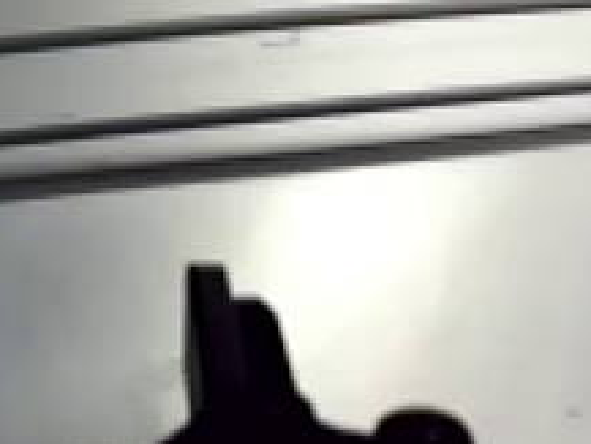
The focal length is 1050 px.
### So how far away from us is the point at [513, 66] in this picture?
I'd estimate 57.3 cm.

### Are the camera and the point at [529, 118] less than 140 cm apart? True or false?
True

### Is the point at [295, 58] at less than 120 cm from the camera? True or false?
True

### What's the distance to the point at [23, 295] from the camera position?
Around 55.4 cm.

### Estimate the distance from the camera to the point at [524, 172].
Looks like 59.2 cm.

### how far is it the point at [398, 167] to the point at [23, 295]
I'd say 21.6 cm.

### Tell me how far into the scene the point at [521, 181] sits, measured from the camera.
Roughly 59.4 cm.

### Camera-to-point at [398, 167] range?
About 57.2 cm.

